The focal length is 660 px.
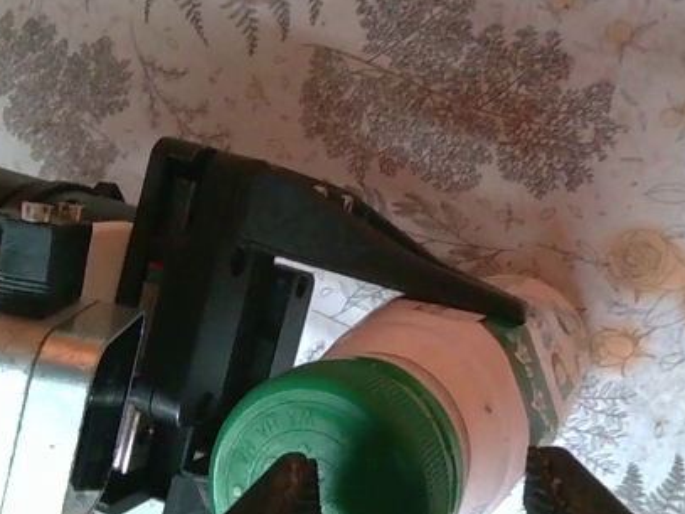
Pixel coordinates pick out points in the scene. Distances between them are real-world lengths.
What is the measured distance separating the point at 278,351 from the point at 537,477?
0.14 m

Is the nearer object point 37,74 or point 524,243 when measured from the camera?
point 524,243

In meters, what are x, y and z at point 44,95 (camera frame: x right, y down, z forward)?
(-0.175, -0.095, 0.405)

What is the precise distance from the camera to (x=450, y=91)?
30.4cm

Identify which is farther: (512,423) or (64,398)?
(512,423)

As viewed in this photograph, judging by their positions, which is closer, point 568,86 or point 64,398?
point 64,398

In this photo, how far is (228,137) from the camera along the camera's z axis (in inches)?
13.89

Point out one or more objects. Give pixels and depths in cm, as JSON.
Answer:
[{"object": "green cap", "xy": [330, 482], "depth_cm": 10.3}]

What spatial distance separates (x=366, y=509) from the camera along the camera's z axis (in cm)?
10.3

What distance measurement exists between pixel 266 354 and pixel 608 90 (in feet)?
0.61

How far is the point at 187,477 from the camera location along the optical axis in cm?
17.6

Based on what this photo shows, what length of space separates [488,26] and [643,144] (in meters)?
0.09

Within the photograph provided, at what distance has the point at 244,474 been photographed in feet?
0.36

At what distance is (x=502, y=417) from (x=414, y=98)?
8.13 inches

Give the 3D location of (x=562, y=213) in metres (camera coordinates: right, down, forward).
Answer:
(0.098, -0.019, 0.282)

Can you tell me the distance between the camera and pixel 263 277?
0.20 m

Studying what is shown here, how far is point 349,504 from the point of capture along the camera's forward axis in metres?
0.10

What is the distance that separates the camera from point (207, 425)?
184 mm
